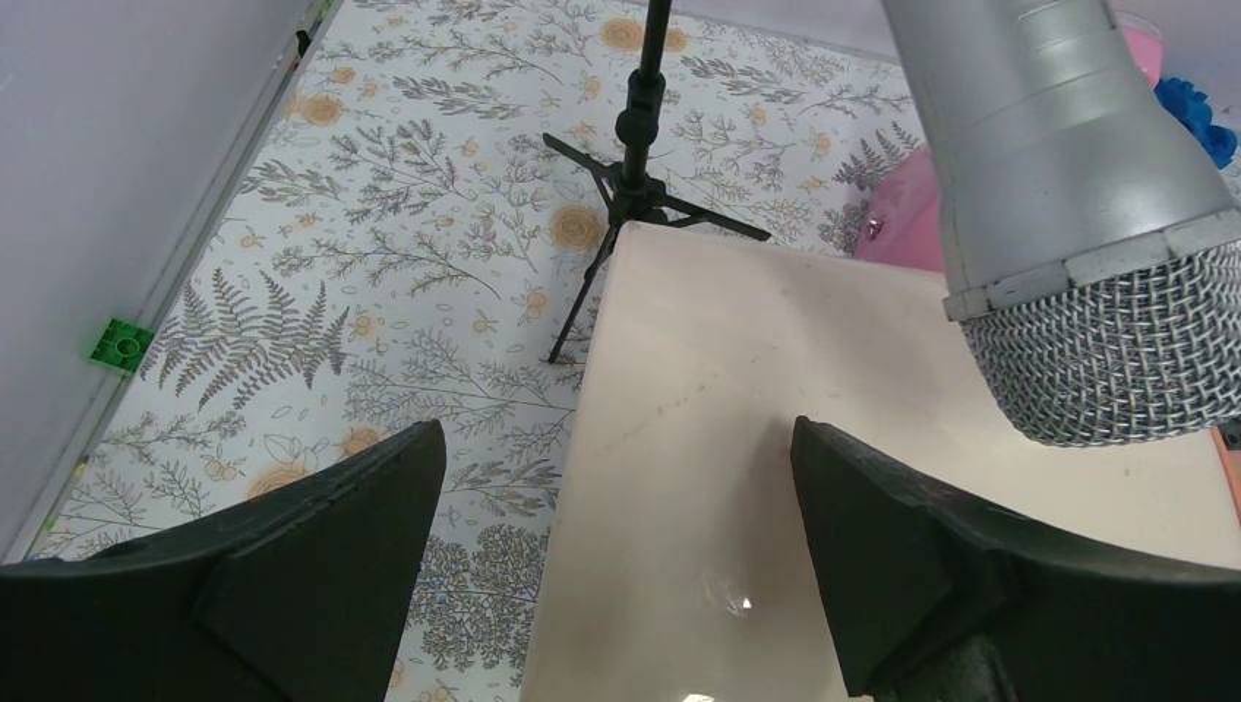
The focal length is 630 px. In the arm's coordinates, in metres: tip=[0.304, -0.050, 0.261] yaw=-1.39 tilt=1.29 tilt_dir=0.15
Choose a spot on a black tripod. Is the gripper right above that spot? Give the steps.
Black tripod: pixel (634, 174)
Spot straight below the gripper: (613, 439)
Offset right in the picture ≈ 0.024 m
Offset up in the picture ≈ 0.212 m
Picture right, in the arm's axes = (cos(yaw), sin(yaw)) = (cos(-1.39), sin(-1.39)) = (0.180, -0.984)
Picture up, in the arm's axes = (-sin(yaw), cos(yaw)) = (0.984, 0.180)
Move = offset right · picture right + offset up · picture up = 0.024 · (0.180, -0.984) + 0.212 · (0.984, 0.180) = (0.213, 0.015) m
Goal = tip + move = (0.304, -0.050) + (0.213, 0.015) = (0.517, -0.035) m
Distance to move = √(0.213² + 0.015²) = 0.214 m
Lined up (within 0.02 m)? 0.214 ≥ 0.02, so no
